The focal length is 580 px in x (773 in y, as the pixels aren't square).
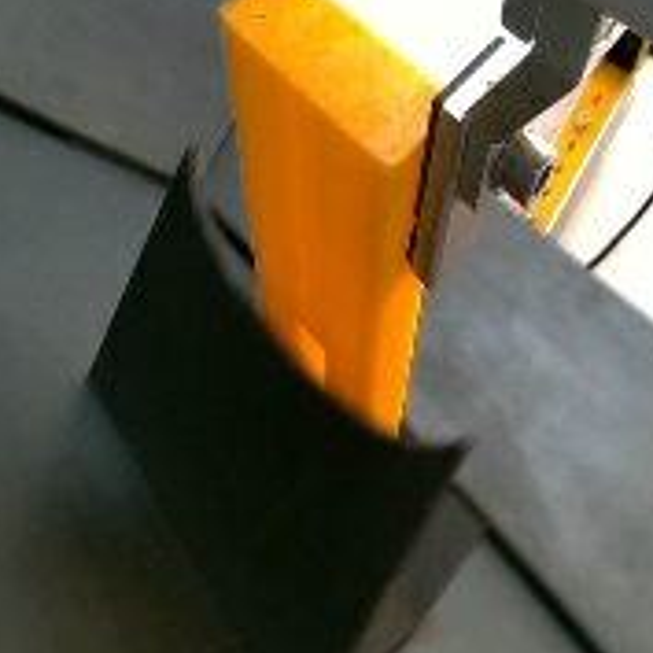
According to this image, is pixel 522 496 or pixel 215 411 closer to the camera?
pixel 215 411

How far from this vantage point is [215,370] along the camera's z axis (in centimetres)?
18.2

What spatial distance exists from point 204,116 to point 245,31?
0.409 meters

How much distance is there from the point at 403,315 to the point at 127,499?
3.83 inches

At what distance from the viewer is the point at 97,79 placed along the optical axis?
0.408 metres

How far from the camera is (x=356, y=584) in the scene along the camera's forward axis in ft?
0.506

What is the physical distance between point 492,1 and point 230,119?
1.042 ft

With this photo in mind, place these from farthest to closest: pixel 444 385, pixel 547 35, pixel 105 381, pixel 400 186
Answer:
pixel 444 385 → pixel 105 381 → pixel 400 186 → pixel 547 35

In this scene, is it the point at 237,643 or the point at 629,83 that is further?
the point at 629,83

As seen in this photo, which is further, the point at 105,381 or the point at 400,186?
the point at 105,381

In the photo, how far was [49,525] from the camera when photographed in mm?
152

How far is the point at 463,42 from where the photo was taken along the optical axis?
2.098 ft

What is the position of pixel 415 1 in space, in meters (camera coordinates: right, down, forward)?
(0.107, -0.294, 0.681)

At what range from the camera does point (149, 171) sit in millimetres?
450

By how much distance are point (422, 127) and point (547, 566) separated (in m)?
0.291

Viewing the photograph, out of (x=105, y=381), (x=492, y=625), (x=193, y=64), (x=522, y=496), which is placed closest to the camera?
(x=105, y=381)

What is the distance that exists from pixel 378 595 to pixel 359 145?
0.288ft

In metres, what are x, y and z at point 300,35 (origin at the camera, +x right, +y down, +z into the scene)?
(-0.006, -0.047, 0.122)

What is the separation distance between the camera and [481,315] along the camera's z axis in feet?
1.433

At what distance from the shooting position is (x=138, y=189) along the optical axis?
0.423m

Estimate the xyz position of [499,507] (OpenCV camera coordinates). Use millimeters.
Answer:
(106, 83, 362)

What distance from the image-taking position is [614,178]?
1.832 feet
